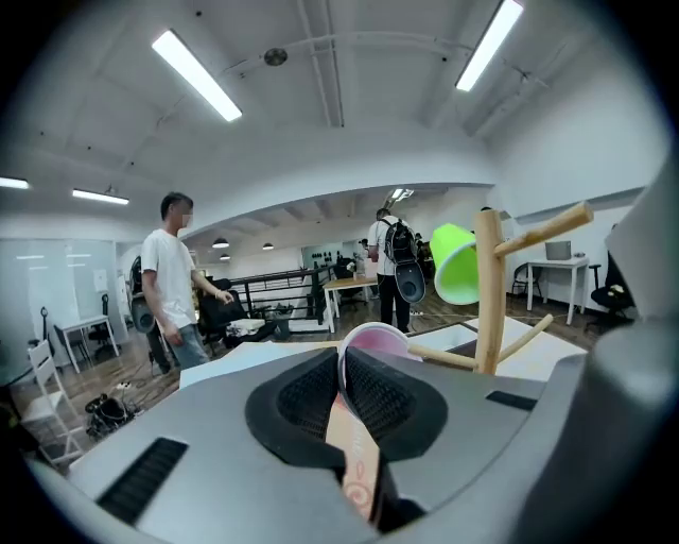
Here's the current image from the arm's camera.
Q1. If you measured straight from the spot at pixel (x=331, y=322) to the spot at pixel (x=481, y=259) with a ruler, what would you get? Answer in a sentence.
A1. The distance is about 2.59 meters.

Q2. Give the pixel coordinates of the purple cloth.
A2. I can't tell, because I don't see any purple cloth.

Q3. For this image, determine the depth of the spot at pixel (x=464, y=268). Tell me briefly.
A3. Estimated at 0.14 meters.

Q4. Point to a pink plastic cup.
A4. (x=373, y=341)

